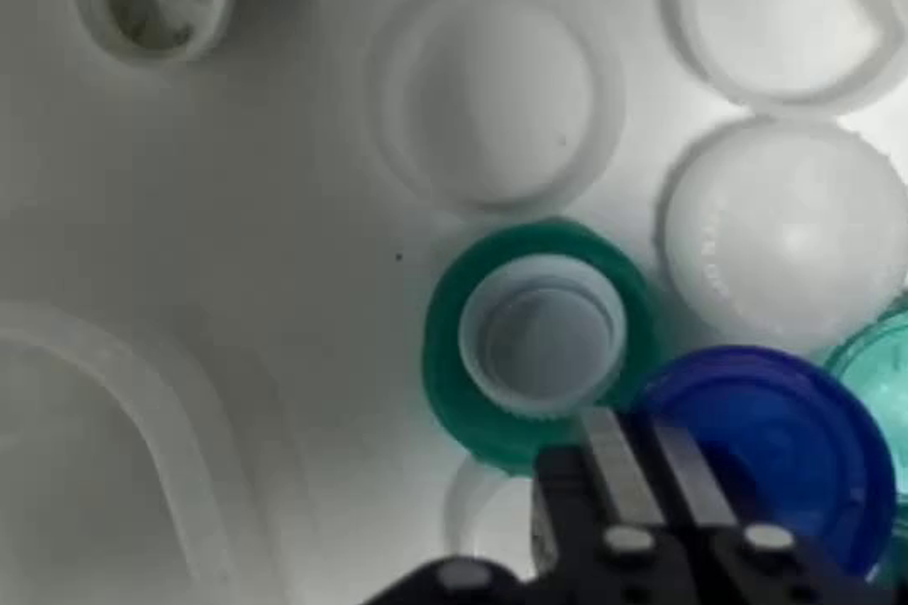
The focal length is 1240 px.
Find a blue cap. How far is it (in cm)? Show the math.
Pixel: (764, 407)
Edges: (695, 353), (888, 543)
Span in pixels = √((888 - 695)² + (543 - 353)²) = 271 px
Real span ≈ 3.7 cm
Depth = focal length · real span / span in pixels = 1240 · 3.7 / 271 = 16.9 cm
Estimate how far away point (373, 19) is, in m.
0.22
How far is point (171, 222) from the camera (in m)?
0.23
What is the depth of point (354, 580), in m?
0.23
